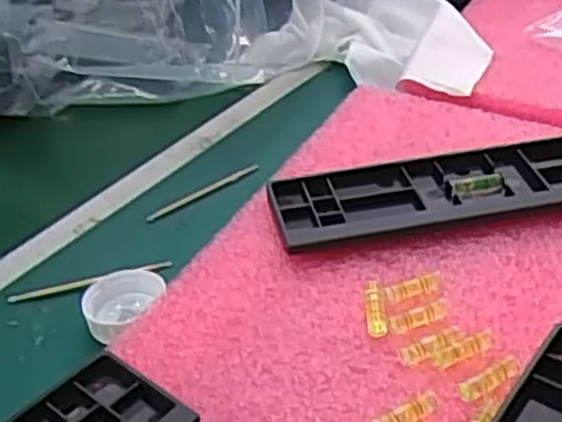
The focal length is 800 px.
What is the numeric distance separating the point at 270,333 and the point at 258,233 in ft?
0.17

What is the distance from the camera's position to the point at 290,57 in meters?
0.48

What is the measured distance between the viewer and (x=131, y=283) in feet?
1.00

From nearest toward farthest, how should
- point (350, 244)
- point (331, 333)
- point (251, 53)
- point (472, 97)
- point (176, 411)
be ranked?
point (176, 411), point (331, 333), point (350, 244), point (472, 97), point (251, 53)

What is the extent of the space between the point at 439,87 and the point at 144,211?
0.506 ft

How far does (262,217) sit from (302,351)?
0.07 m

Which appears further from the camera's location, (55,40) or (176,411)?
(55,40)

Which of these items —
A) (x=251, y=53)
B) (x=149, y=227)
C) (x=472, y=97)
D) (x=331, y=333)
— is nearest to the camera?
(x=331, y=333)

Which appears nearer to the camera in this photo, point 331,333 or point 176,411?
point 176,411

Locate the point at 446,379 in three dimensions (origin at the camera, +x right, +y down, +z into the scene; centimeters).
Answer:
(5.0, 5.1, 24.4)

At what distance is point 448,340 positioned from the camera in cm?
25.0

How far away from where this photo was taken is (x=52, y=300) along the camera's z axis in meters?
0.31

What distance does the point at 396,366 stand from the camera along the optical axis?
24.9cm

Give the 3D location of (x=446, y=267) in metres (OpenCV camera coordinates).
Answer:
(0.058, 0.020, 0.286)

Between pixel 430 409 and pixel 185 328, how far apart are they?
0.09 metres

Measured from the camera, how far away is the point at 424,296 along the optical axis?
27.1cm

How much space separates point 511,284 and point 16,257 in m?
0.20

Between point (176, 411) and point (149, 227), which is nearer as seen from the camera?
point (176, 411)

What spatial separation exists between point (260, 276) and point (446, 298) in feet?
0.21

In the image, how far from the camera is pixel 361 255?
293 millimetres

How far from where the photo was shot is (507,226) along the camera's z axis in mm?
302

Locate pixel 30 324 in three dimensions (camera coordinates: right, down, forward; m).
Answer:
(-0.094, 0.042, 0.299)

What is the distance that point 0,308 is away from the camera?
0.995 feet
